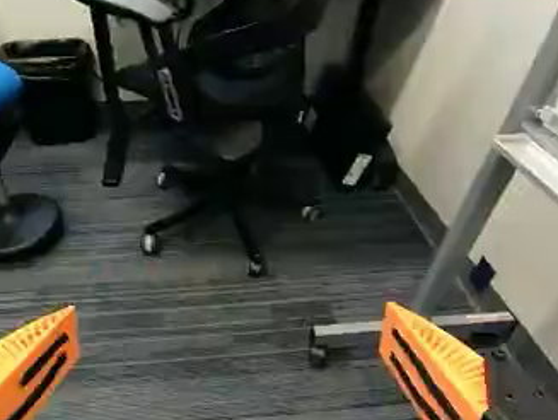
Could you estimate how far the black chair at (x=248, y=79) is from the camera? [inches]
42.7
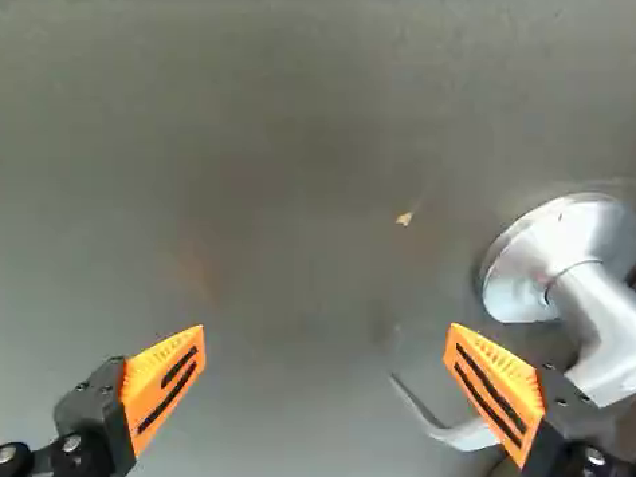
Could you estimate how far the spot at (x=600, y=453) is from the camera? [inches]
3.8
